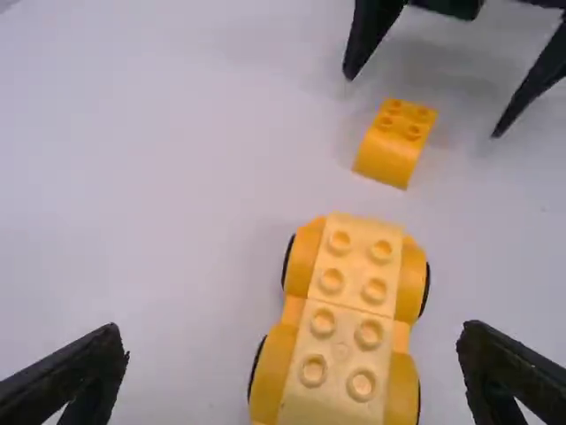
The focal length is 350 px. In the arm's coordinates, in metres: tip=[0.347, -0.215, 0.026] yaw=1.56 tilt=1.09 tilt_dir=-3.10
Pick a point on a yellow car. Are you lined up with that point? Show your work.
Yellow car: at (345, 327)
Going straight down, the gripper lands at: (299, 362)
Error right in the picture: about 0.016 m
Error up in the picture: about 0.012 m
Picture right, in the arm's axes = (cos(yaw), sin(yaw)) = (cos(1.56), sin(1.56)) = (0.011, 1.000)
Picture up, in the arm's axes = (-sin(yaw), cos(yaw)) = (-1.000, 0.011)
Move = error right * picture right + error up * picture up = 0.016 * (0.011, 1.000) + 0.012 * (-1.000, 0.011) = (-0.012, 0.016) m
New position = tip + move = (0.347, -0.215) + (-0.012, 0.016) = (0.335, -0.199) m
Length of the move = sqrt((-0.012)^2 + 0.016^2) = 0.02000 m
Lined up (within 0.02 m)? 0.02000 >= 0.02, so no
